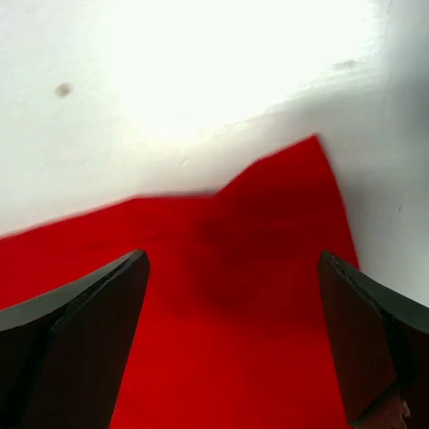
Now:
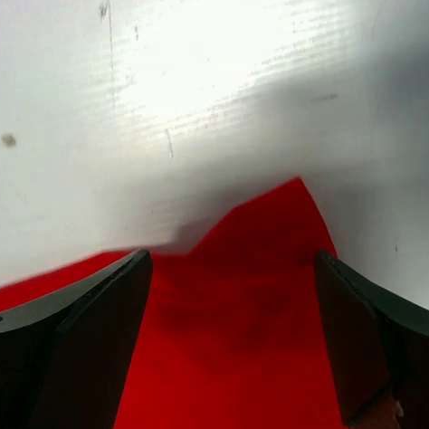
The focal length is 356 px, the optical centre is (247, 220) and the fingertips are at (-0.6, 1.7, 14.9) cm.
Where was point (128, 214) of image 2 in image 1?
[163, 163]
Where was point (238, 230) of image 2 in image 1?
[259, 181]
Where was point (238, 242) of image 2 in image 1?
[258, 192]
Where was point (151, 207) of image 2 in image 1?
[183, 157]
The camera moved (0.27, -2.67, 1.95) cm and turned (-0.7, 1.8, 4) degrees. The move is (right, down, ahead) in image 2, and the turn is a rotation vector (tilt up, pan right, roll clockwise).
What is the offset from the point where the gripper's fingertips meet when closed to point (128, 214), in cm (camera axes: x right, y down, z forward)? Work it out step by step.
Same point in image 1: (163, 163)
Lens distortion: small
Corrected for the turn = (163, 163) rotated by (0.7, -1.8, -4) degrees = (147, 165)
Parallax in y = 165 - 214 = -49 px
Pixels from centre = 165 - 220 = -55 px
Depth = (focal length * move down - pixels from centre * move ahead) / parallax = (356 * (-2.67) - (-55) * 1.95) / (-49) = (-950.52 - (-107.25)) / (-49) = -843.27 / (-49) = 17.2 cm
Right of the camera = (x - centre x) * depth / focal length = (128 - 247) * 17.2 / 356 = -5.7 cm
Down from the camera = (y - centre y) * depth / focal length = (214 - 220) * 17.2 / 356 = -0.3 cm
From the fingertips = (right, down, depth) - fingertips = (-5.7, -0.3, 17.2) - (-0.6, 1.7, 14.9) = (-5.1, -2.0, 2.3) cm
Between the fingers? no
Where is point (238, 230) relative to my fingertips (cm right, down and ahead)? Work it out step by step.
Same point in image 1: (259, 181)
Lens distortion: small
Corrected for the turn = (259, 181) rotated by (0.7, -1.8, -4) degrees = (245, 176)
Parallax in y = 176 - 230 = -54 px
Pixels from centre = 176 - 220 = -44 px
Depth = (focal length * move down - pixels from centre * move ahead) / parallax = (356 * (-2.67) - (-44) * 1.95) / (-54) = (-950.52 - (-85.8)) / (-54) = -864.72 / (-54) = 16.0 cm
Right of the camera = (x - centre x) * depth / focal length = (238 - 247) * 16.0 / 356 = -0.4 cm
Down from the camera = (y - centre y) * depth / focal length = (230 - 220) * 16.0 / 356 = 0.4 cm
From the fingertips = (right, down, depth) - fingertips = (-0.4, 0.4, 16.0) - (-0.6, 1.7, 14.9) = (0.2, -1.3, 1.1) cm
Between the fingers? no
